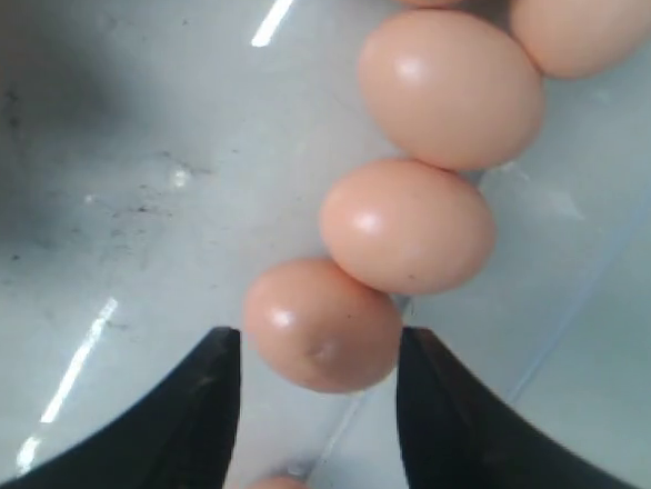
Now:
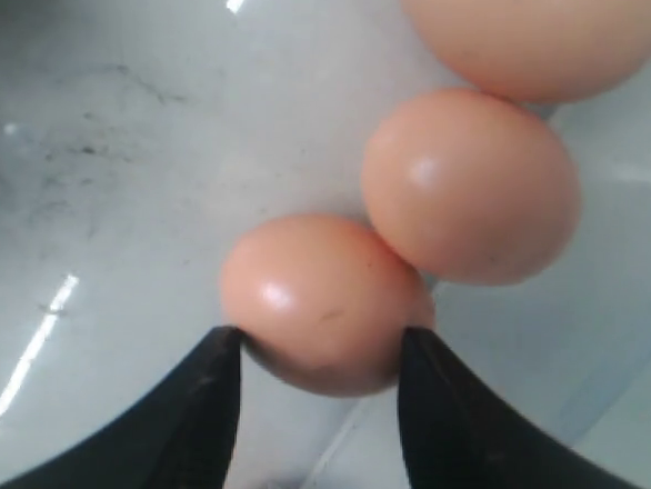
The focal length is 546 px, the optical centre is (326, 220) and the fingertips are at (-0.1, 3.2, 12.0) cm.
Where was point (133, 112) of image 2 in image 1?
[174, 182]
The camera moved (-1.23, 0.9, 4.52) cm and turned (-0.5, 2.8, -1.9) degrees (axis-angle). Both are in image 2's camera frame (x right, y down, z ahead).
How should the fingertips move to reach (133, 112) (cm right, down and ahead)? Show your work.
Match in image 1: (174, 182)
Lens distortion: small
Without the rotation = (174, 182) rotated by (0.5, -2.8, 1.9) degrees = (146, 171)
Disparity in y = 171 - 112 = 59 px
Pixels from centre = 171 - 220 = -49 px
Depth = (focal length * move down - pixels from centre * move ahead) / disparity = (546 * 0.9 - (-49) * 4.52) / 59 = (491.4 - (-221.48)) / 59 = 712.88 / 59 = 12.1 cm
Right of the camera = (x - centre x) * depth / focal length = (133 - 326) * 12.1 / 546 = -4.3 cm
Down from the camera = (y - centre y) * depth / focal length = (112 - 220) * 12.1 / 546 = -2.4 cm
From the fingertips = (right, down, depth) - fingertips = (-4.3, -2.4, 12.1) - (-0.1, 3.2, 12.0) = (-4.2, -5.6, 0.1) cm
If I closed now, would that point be between the fingertips? no
